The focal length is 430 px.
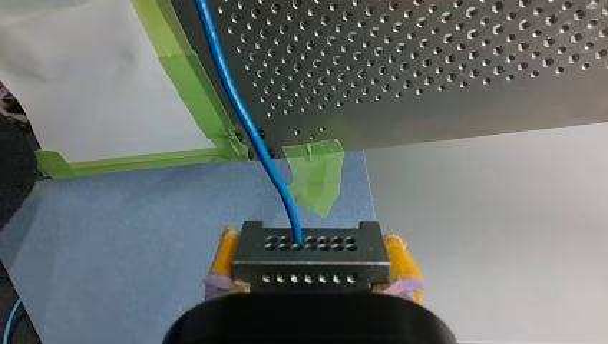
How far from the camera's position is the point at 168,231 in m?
0.717

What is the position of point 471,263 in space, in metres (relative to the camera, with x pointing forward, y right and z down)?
(0.708, 0.270, 0.129)

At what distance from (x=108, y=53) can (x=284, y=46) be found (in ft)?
0.639

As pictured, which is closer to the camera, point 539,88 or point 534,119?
point 539,88

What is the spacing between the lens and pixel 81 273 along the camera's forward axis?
2.479 ft

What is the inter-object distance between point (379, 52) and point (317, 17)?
0.216ft

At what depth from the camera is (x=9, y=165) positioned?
55.0cm

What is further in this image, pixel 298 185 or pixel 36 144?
pixel 36 144

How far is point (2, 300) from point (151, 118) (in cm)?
49.6

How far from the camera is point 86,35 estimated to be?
1.472 ft

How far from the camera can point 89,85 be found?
1.643 feet

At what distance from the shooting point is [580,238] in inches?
26.54

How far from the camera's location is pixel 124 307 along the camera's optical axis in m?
0.773

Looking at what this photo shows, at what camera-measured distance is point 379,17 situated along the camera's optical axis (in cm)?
37.5

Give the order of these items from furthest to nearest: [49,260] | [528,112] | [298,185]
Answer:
[49,260]
[298,185]
[528,112]

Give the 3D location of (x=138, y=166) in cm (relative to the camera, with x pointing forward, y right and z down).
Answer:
(60.1, -23.2, -2.4)

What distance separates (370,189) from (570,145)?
28.3cm

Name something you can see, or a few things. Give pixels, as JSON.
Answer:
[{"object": "blue cable", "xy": [244, 122]}, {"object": "connector", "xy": [309, 248]}]
